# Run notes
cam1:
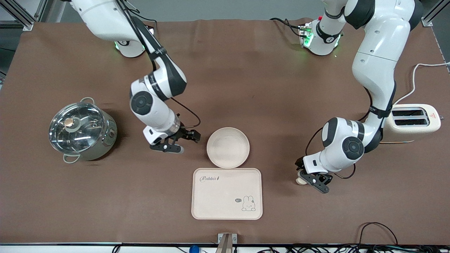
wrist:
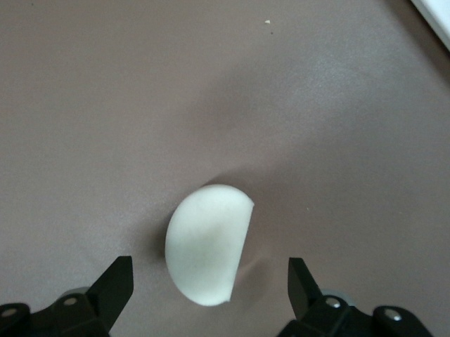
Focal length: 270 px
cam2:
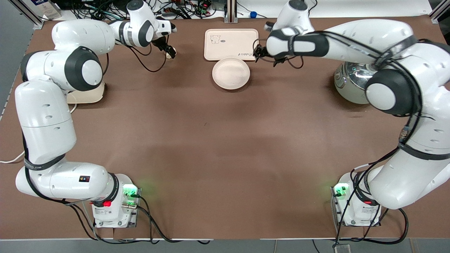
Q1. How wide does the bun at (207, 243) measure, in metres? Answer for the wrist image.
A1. 0.044

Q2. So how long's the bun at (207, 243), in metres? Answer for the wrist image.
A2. 0.062

